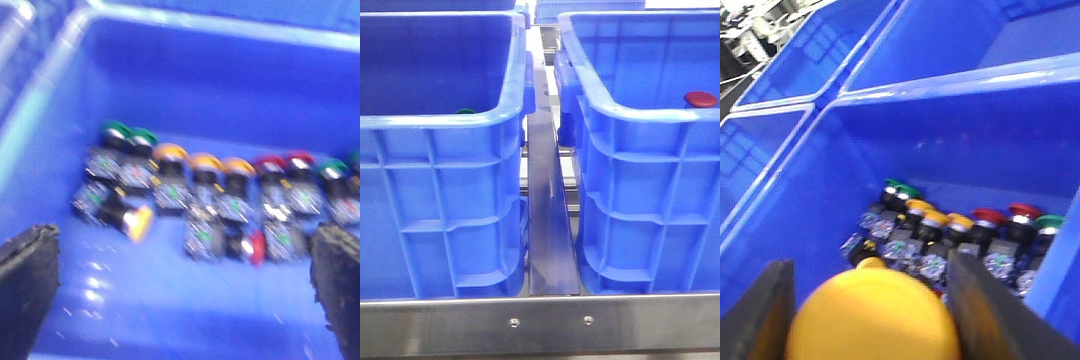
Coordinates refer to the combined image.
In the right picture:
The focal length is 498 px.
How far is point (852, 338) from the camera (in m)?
0.10
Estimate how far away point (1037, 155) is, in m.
0.46
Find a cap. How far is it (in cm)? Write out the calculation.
Location: (874, 344)
Edge pixels: (789, 332), (956, 332)
Span in pixels = 956 - 789 = 167 px
Physical span ~ 3.5 cm
Depth = focal length * physical span / span in pixels = 498 * 3.5 / 167 = 10.4 cm
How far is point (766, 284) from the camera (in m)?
0.10
